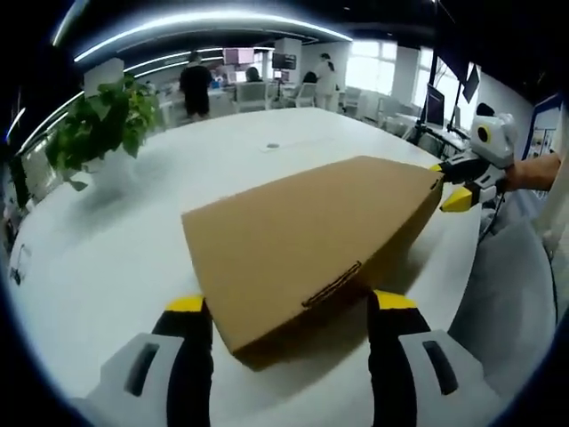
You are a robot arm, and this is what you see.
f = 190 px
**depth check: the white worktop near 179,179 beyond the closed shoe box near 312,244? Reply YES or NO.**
YES.

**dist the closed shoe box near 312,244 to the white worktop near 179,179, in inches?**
16.3 in.

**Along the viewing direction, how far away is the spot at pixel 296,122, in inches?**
31.5 in.

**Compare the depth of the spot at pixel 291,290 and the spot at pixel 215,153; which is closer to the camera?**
The spot at pixel 291,290.

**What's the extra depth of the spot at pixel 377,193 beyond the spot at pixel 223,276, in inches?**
2.4 in.

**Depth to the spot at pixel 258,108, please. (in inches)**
95.1 in.

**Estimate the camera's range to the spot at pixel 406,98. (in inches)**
134.1 in.

